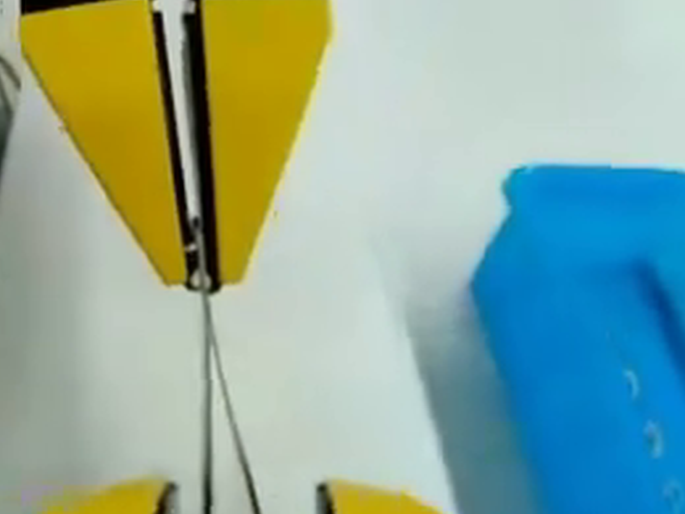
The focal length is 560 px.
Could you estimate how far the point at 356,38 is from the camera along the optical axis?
31.2cm

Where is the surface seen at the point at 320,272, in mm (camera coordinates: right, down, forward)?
(-8, 6, 201)

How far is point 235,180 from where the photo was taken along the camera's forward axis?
8.2 centimetres

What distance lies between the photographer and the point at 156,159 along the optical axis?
77 millimetres

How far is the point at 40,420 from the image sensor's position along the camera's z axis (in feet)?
0.467

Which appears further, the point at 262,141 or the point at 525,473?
the point at 525,473

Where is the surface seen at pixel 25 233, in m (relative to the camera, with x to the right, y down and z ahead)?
(-0.114, -0.007, 0.179)

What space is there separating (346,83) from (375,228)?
9.8 centimetres

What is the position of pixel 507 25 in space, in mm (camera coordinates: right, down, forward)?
(127, -166, 375)

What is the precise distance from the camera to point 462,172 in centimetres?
25.5

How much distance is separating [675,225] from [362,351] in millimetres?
154

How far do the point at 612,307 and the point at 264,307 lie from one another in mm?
146

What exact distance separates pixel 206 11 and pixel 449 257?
0.162m

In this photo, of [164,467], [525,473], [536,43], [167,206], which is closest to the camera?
[167,206]

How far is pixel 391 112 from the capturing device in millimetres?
272

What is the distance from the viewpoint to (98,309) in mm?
170

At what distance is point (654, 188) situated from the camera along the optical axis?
0.667 ft

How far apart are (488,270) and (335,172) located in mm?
79

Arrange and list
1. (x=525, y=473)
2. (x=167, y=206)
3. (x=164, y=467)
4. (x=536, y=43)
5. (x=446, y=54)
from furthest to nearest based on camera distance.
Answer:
1. (x=536, y=43)
2. (x=446, y=54)
3. (x=525, y=473)
4. (x=164, y=467)
5. (x=167, y=206)

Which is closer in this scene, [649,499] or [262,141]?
[262,141]

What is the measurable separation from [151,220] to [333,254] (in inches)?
5.08

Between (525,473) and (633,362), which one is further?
(633,362)

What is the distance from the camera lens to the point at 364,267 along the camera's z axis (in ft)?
0.679
